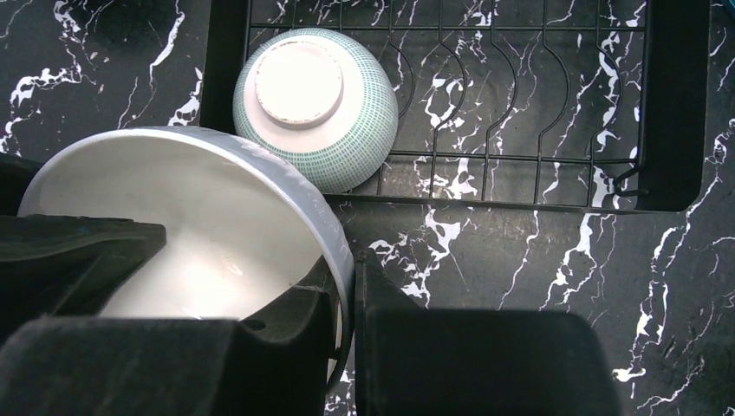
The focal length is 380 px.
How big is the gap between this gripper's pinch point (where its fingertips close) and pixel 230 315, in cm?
6.0

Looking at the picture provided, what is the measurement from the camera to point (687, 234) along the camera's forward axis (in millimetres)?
267

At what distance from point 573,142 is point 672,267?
11.4 centimetres

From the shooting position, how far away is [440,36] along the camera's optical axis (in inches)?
10.37

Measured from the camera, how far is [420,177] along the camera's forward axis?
28.2cm

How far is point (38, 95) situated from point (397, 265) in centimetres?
32.4

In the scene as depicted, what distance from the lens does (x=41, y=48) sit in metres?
0.307

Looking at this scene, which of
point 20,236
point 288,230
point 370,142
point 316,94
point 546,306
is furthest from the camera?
point 546,306

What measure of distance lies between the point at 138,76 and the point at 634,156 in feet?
1.270

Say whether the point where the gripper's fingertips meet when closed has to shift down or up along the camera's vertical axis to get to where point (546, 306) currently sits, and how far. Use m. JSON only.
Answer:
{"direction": "down", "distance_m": 0.051}

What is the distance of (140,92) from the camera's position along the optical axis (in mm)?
300

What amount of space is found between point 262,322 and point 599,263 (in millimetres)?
272

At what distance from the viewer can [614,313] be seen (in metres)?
0.269

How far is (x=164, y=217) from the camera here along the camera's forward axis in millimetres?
154

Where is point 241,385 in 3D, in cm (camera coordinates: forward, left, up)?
(3.7, 1.3, -1.7)

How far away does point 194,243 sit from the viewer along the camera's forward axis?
0.162 meters

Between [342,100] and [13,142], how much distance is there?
29.4 centimetres

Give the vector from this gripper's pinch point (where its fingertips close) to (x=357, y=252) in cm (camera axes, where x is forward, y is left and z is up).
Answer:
(13.5, 0.0, -1.3)

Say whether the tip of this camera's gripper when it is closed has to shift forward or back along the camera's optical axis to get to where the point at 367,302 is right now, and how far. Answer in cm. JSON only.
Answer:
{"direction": "back", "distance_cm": 6.0}

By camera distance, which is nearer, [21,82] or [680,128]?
[680,128]

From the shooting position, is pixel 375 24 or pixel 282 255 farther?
pixel 375 24

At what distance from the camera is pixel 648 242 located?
0.882 feet

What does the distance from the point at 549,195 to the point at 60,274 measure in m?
0.281

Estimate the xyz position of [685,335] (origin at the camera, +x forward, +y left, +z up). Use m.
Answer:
(0.265, -0.226, -0.088)

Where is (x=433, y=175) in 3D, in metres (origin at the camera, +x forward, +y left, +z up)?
(0.281, -0.049, 0.027)

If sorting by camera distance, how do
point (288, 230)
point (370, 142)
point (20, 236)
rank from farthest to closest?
point (370, 142) > point (288, 230) > point (20, 236)
